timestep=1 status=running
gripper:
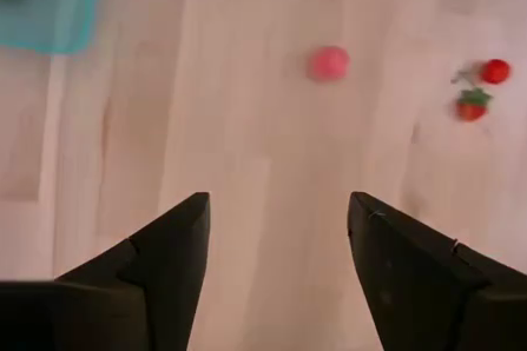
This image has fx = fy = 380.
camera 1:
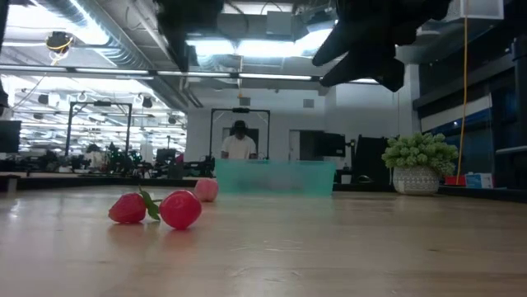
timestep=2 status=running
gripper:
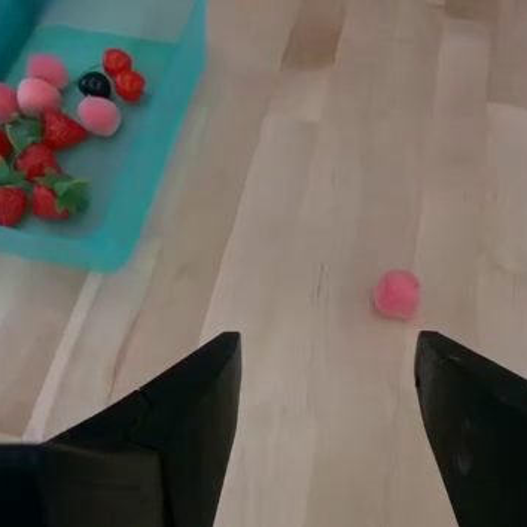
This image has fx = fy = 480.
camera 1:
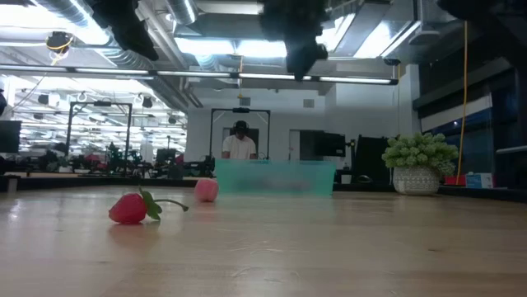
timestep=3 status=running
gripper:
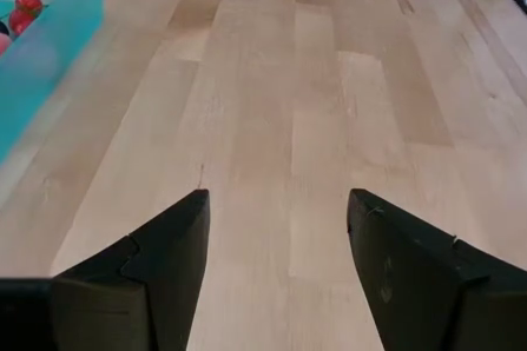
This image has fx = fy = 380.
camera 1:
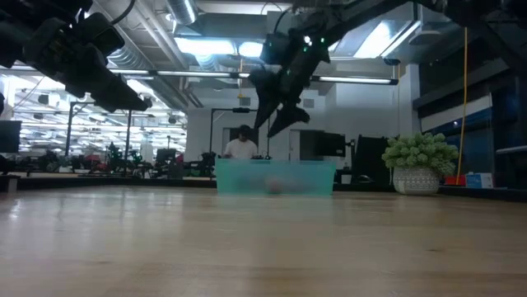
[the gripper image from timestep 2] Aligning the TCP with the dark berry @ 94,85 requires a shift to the left.
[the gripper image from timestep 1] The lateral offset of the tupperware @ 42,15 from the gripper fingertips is 16.4 centimetres to the left.
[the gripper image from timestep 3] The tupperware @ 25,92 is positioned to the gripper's left.
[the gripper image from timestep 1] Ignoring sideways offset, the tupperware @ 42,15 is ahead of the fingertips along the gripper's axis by 20.4 centimetres.
